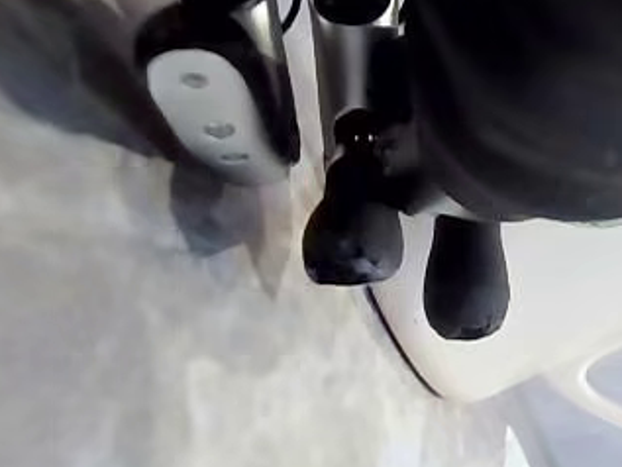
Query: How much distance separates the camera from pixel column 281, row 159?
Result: 0.125 metres, roughly.
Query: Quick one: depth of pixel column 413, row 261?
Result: 0.149 metres from the camera.
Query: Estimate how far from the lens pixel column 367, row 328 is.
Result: The depth is 0.142 metres.
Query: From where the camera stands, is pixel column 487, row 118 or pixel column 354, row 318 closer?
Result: Pixel column 487, row 118, by the look of it.
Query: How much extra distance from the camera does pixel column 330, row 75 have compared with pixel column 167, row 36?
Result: by 0.047 metres
